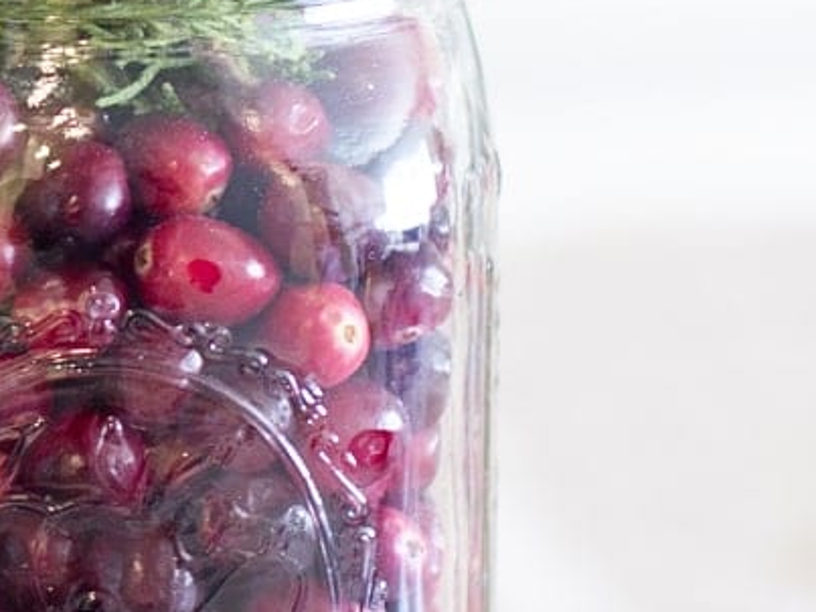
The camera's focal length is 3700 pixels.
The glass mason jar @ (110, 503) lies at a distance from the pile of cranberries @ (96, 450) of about 0.7 centimeters.
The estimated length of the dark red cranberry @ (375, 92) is 1.9 centimeters.
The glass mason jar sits 45.0 centimeters from the camera.
